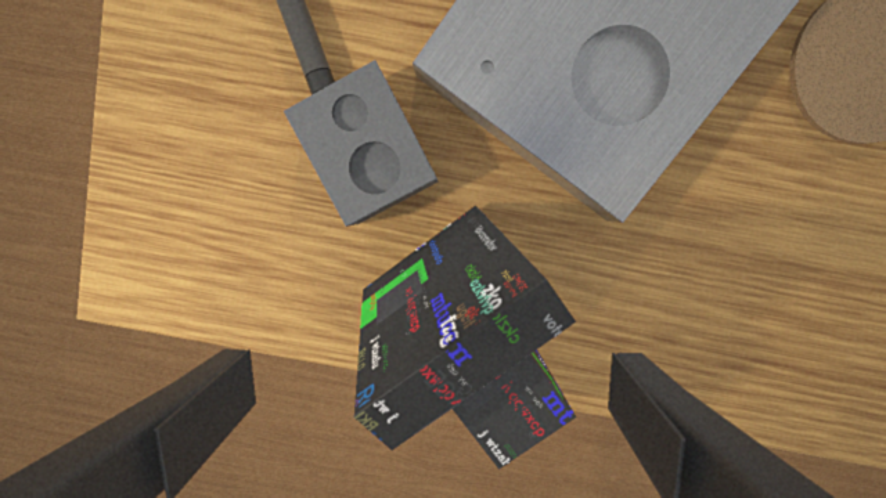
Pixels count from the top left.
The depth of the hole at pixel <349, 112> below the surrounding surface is 0.4 centimetres.
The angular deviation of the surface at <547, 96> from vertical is 90 degrees.
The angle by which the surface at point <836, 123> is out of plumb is 90 degrees.
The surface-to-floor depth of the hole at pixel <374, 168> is 0.7 centimetres.
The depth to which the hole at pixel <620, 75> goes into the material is 0.9 centimetres.
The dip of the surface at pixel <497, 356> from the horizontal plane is 17 degrees.
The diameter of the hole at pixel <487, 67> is 0.8 centimetres.
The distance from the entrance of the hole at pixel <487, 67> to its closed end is 0.3 centimetres.
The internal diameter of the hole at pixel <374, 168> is 2.9 centimetres.
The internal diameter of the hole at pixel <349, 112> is 2.0 centimetres.
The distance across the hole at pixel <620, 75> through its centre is 5.4 centimetres.
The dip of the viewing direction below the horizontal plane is 84 degrees.
